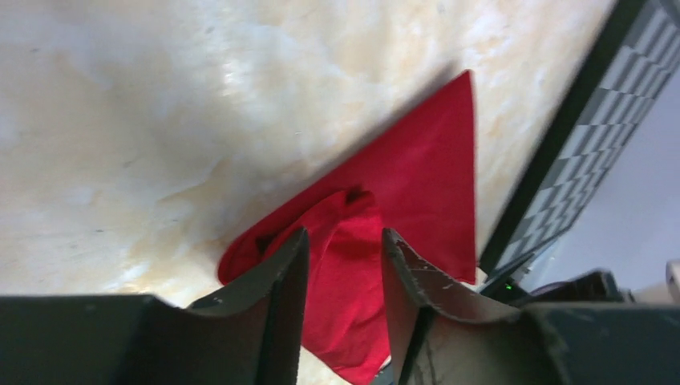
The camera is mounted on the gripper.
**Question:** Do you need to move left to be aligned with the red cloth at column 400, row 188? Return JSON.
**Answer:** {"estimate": false}

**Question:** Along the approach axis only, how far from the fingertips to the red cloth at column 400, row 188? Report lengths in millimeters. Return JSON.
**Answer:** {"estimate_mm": 52}

